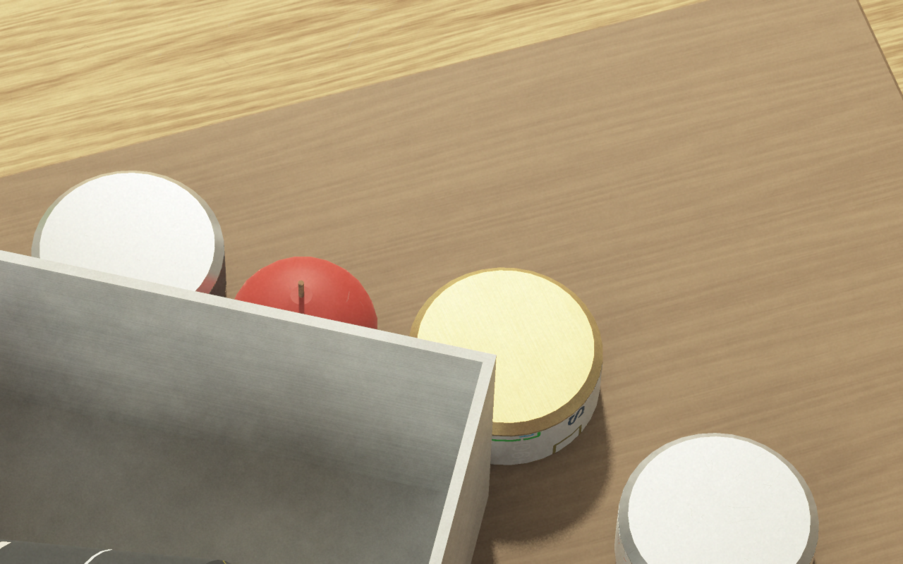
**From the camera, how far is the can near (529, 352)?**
1.54 m.

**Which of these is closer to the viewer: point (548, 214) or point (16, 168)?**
Point (548, 214).

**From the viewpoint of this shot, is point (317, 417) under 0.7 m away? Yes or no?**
No.

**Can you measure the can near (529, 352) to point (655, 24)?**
0.21 m.

